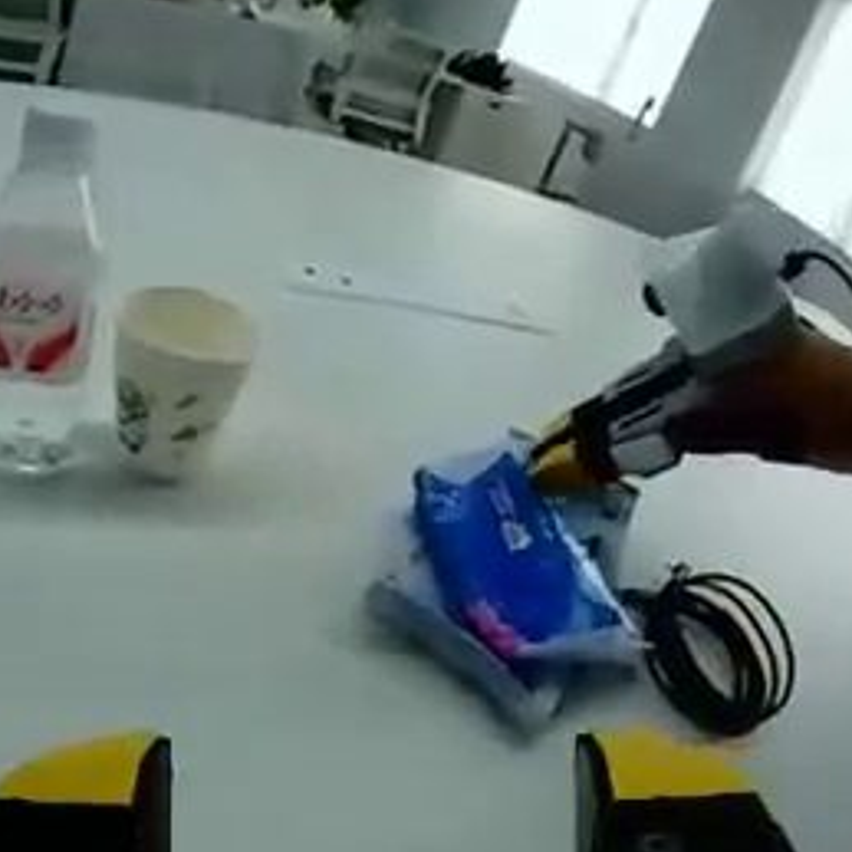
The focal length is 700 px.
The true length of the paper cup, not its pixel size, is 95 millimeters.
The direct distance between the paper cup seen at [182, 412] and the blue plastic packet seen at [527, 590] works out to 188 millimeters.
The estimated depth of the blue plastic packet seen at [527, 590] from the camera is 334 millimeters.
